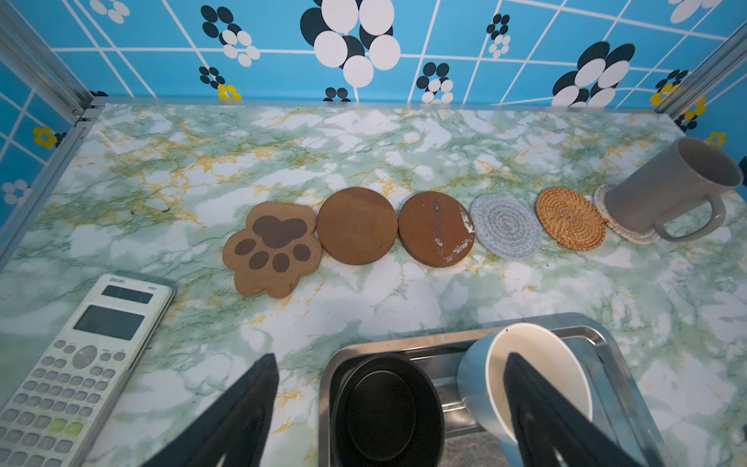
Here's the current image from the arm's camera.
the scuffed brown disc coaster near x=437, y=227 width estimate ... 10.8 cm.
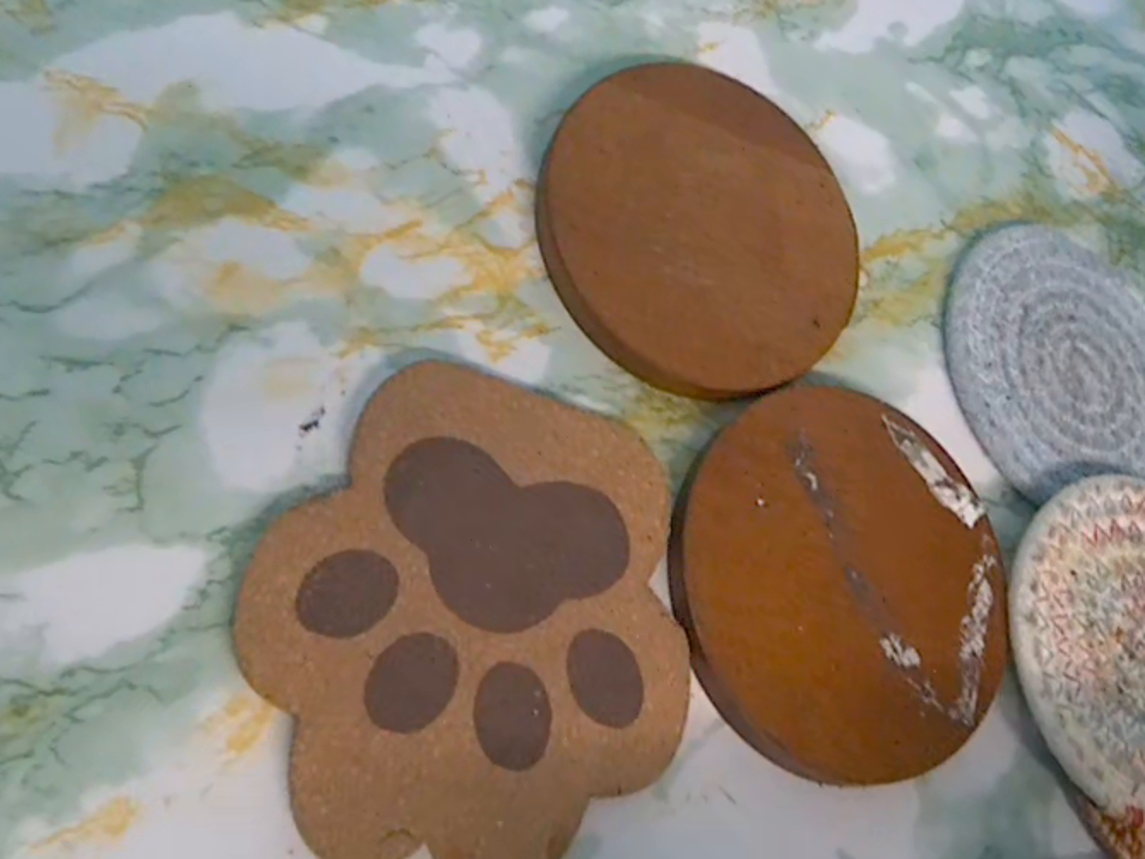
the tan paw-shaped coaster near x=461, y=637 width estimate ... 11.8 cm.
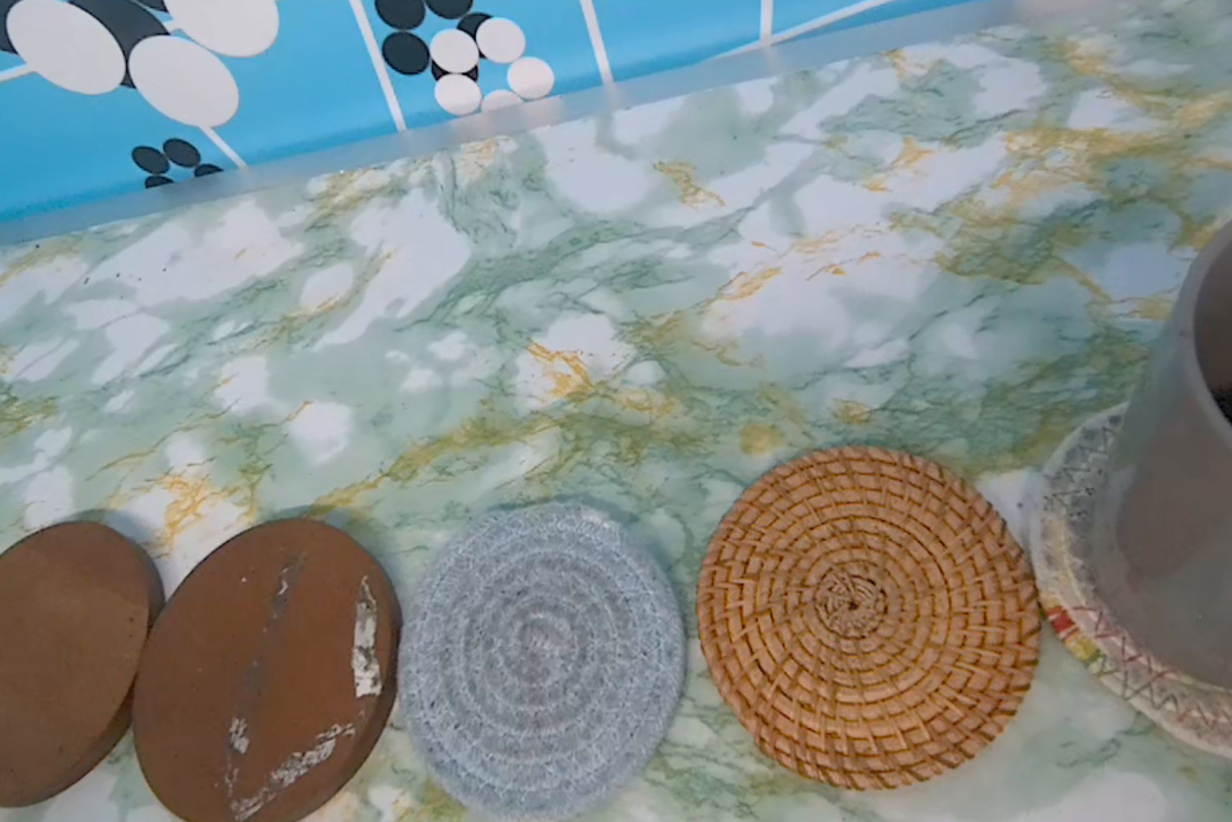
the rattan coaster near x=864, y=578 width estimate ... 10.5 cm.
